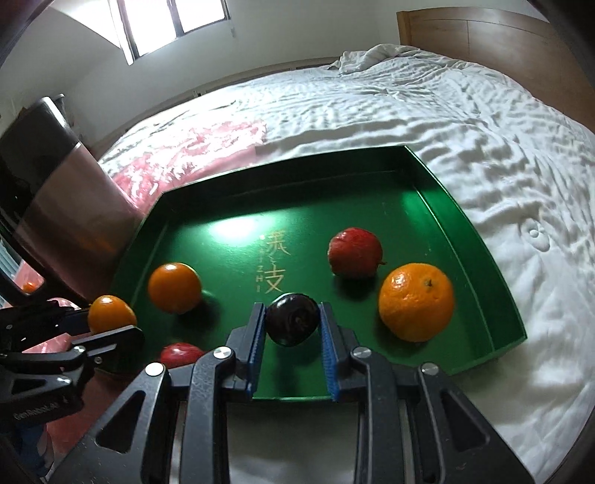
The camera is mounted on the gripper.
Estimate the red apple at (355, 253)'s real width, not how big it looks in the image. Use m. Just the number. 0.036
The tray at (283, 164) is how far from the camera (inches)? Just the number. 9.3
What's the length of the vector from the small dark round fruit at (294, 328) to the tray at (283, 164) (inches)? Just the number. 7.2
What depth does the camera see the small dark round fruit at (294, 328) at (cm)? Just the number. 11.0
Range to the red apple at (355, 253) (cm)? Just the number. 13.9
